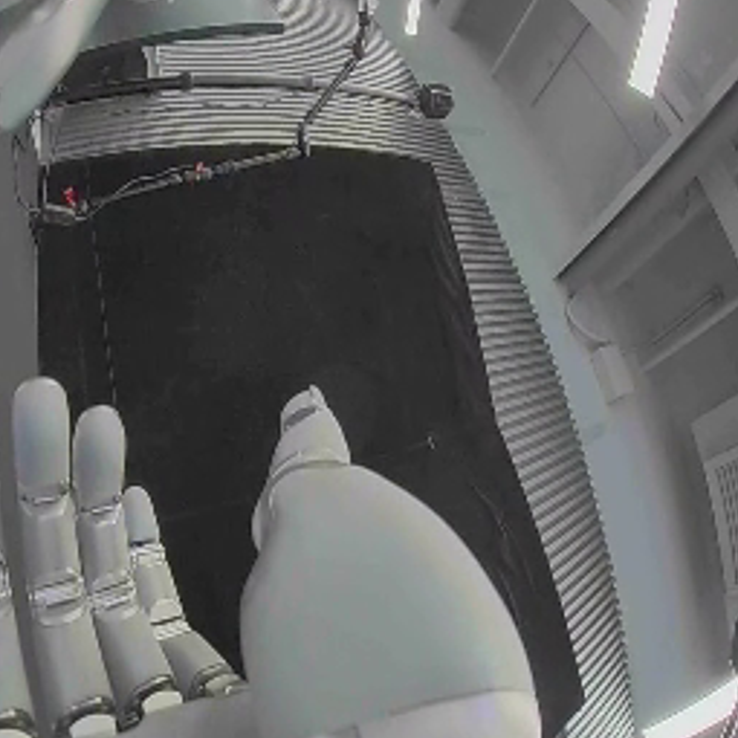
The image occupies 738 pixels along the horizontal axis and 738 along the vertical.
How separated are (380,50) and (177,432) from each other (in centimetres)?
226.4

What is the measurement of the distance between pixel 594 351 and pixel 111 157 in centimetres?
212.4

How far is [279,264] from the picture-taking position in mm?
1072

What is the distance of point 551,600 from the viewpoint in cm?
125.6

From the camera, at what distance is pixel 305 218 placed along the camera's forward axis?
1.169 m

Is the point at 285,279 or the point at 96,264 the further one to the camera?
the point at 285,279

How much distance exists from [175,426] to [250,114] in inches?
32.93

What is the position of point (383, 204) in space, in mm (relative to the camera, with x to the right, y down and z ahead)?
(65, -466, 1380)

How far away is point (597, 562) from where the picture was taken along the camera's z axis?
1443 millimetres

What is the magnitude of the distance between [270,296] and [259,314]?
2.25 inches

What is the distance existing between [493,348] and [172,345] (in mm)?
1147

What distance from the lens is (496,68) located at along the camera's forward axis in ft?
9.589

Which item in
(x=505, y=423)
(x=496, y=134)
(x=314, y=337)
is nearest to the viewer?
(x=314, y=337)

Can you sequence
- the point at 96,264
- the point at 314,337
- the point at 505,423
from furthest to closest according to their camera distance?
the point at 505,423 → the point at 314,337 → the point at 96,264

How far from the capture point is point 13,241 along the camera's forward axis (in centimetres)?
38.9

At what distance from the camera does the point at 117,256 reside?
82.1cm

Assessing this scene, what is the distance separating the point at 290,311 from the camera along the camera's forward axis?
1.050 metres

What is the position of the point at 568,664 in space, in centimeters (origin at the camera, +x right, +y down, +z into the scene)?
(79.6, 80.6, 121.6)

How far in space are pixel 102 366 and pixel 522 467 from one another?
135.3cm

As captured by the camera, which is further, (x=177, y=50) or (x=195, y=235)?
(x=177, y=50)

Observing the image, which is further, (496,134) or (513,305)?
(496,134)

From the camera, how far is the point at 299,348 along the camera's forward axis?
103.1 cm

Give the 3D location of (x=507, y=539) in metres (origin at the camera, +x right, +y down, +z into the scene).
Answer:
(0.479, 0.428, 1.235)
